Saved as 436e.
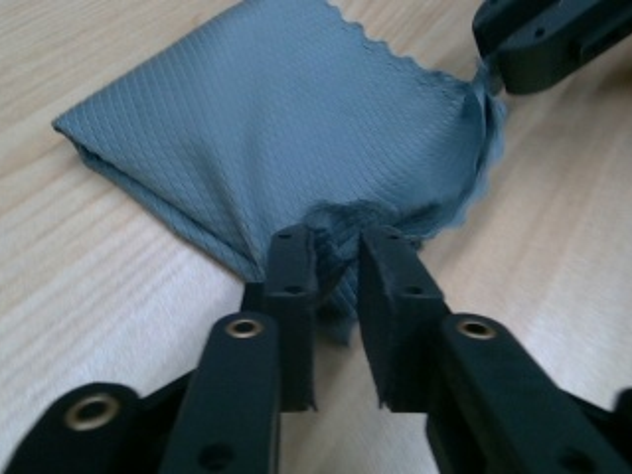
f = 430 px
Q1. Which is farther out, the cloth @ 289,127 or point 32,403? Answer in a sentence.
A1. Ranking the cloth @ 289,127 and point 32,403 by depth, the farther comes out as the cloth @ 289,127.

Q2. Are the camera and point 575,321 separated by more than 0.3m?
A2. No

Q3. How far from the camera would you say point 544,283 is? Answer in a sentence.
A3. By my estimate, point 544,283 is 0.135m from the camera.

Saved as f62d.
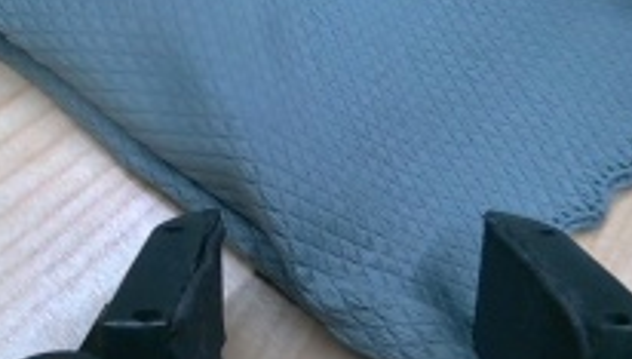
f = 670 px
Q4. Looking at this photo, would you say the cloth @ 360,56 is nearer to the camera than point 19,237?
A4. No

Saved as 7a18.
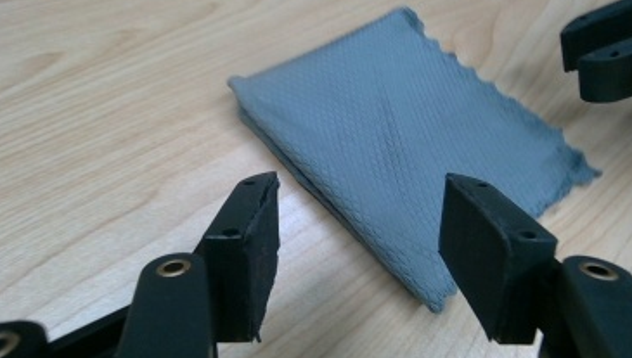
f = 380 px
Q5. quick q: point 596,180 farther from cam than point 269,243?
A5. Yes

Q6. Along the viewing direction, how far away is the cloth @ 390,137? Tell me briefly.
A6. The camera sees the cloth @ 390,137 at a depth of 0.172m.

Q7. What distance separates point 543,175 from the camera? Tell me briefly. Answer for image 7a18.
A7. The picture puts point 543,175 at a depth of 0.167m.

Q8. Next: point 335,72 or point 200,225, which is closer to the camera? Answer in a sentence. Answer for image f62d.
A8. When point 335,72 and point 200,225 are compared by distance to the camera, the closer is point 200,225.

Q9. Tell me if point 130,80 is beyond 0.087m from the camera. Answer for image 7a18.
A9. Yes

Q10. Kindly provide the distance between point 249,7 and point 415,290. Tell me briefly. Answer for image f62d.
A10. From point 249,7 to point 415,290 it is 0.066m.

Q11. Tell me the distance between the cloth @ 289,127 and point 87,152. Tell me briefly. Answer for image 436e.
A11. The straight-line distance between the cloth @ 289,127 and point 87,152 is 0.067m.

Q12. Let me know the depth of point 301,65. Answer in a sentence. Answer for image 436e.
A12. From where the picture was taken, point 301,65 is about 0.168m away.

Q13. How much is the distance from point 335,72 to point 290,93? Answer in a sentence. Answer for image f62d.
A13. In the real scene, point 335,72 and point 290,93 are separated by 0.012m, point to point.

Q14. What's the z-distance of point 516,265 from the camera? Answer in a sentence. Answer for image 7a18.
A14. The distance between the camera and point 516,265 comes out to 0.068m.

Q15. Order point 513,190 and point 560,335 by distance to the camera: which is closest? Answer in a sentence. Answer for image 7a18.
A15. Comparing how far point 513,190 and point 560,335 are from the camera, the nearer is point 560,335.

